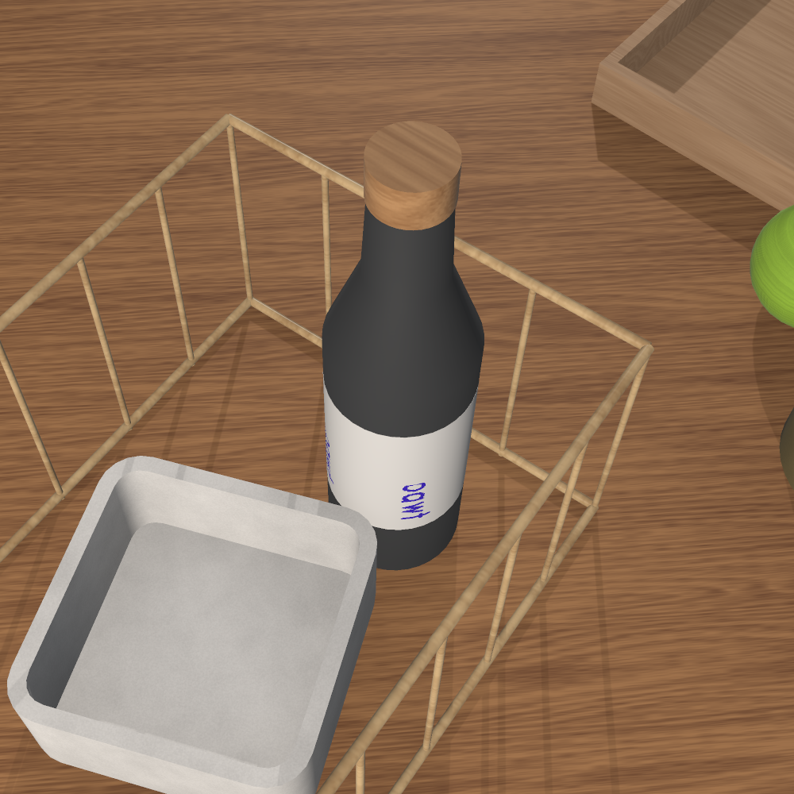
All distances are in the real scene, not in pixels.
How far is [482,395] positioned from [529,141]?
177 mm

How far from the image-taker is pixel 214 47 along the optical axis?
73.6 centimetres

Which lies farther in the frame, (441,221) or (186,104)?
(186,104)

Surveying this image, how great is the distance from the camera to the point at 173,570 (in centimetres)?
54.5

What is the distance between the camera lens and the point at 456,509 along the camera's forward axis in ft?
1.770

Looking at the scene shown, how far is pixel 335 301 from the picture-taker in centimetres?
44.6

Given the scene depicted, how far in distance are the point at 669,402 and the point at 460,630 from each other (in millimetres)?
161

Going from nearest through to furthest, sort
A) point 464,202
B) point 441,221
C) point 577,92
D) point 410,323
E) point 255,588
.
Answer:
point 441,221 → point 410,323 → point 255,588 → point 464,202 → point 577,92

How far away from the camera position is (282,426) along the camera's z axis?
59.1cm

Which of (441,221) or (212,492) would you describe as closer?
(441,221)

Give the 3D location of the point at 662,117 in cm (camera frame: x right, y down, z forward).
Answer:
(14.9, -15.7, 68.9)

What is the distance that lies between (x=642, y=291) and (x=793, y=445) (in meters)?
0.120

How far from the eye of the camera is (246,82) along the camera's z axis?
2.362ft

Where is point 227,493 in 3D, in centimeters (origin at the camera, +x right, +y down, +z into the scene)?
(-7.1, 4.0, 51.5)

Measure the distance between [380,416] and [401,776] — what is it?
0.510ft

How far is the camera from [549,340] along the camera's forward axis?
62.4cm

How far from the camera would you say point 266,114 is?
0.706m
